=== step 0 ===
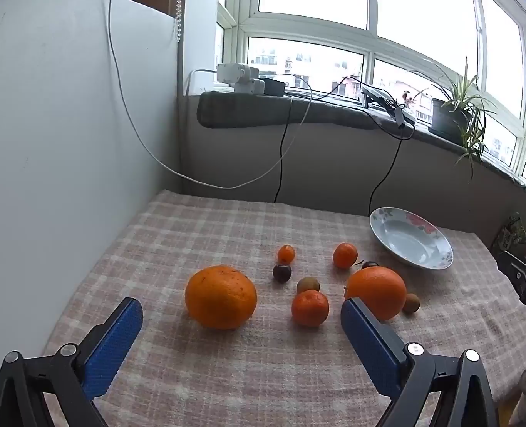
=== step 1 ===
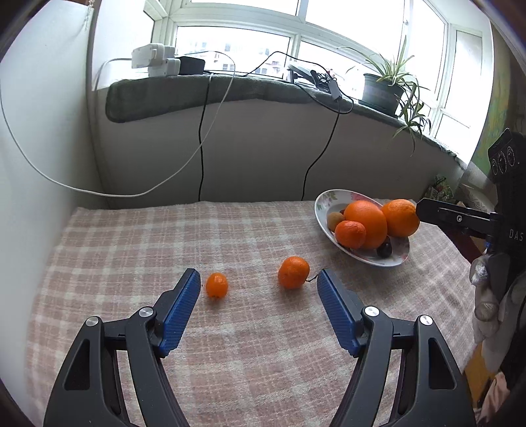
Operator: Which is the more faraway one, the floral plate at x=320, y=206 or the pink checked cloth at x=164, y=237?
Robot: The farther one is the floral plate.
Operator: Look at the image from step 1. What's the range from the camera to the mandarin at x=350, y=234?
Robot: It's roughly 22.4 centimetres from the lens.
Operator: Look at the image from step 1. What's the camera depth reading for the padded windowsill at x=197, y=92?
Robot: I'd say 30.7 centimetres.
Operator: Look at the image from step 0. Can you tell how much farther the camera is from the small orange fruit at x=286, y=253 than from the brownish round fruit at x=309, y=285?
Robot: Around 5.5 centimetres, I think.
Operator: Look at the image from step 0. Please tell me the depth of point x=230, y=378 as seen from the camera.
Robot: 17.6 centimetres, roughly.
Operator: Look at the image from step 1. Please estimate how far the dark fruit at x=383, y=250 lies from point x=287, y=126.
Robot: It comes to 30.8 centimetres.
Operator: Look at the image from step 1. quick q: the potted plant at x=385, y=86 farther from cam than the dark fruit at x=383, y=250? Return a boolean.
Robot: True
